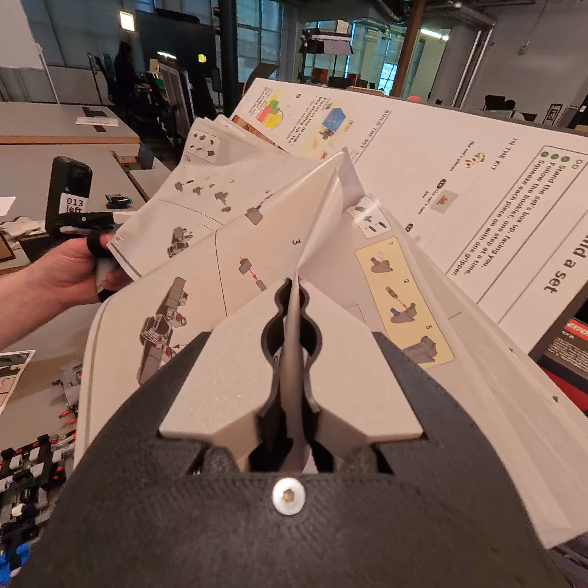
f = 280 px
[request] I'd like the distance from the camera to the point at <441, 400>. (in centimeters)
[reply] The point at <441, 400> is at a depth of 7.1cm.
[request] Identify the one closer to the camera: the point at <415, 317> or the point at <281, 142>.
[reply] From the camera's viewpoint, the closer of the point at <415, 317> and the point at <281, 142> is the point at <415, 317>.
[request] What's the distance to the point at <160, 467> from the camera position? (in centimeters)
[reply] The camera depth at the point at <160, 467> is 5.5cm.
